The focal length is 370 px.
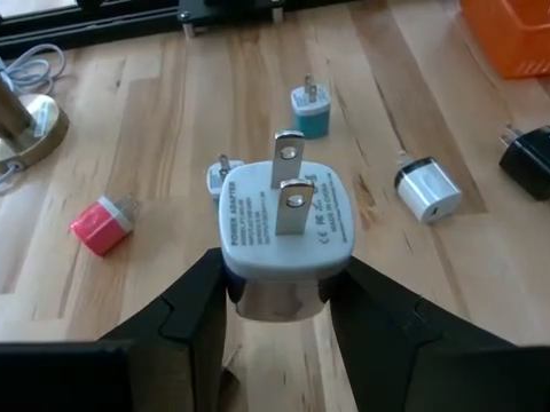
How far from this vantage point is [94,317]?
25.2 centimetres

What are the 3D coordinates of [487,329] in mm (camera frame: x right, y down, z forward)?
(126, 73, 230)

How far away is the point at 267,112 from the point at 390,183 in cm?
13.5

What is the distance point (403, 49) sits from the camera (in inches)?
15.34

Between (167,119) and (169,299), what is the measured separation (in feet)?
1.07

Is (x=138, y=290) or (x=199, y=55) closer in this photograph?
(x=138, y=290)

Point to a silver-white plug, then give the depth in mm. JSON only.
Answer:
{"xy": [427, 188], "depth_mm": 255}

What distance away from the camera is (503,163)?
285mm

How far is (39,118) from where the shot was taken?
360 mm

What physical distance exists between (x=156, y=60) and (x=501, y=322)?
41.6cm

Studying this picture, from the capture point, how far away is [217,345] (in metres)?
0.08

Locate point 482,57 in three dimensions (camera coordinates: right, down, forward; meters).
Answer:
(0.197, -0.141, 0.370)

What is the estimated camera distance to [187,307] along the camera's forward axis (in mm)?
69

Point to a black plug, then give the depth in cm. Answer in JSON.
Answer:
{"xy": [545, 160], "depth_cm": 25.7}

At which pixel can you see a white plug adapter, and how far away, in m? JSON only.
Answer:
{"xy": [283, 218], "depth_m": 0.074}

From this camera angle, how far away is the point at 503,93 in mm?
341

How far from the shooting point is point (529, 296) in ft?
0.78

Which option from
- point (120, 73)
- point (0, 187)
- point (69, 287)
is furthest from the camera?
point (120, 73)

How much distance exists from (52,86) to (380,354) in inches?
18.69

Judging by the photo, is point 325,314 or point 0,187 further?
point 0,187

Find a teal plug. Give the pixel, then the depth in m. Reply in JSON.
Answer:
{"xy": [309, 109], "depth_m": 0.306}
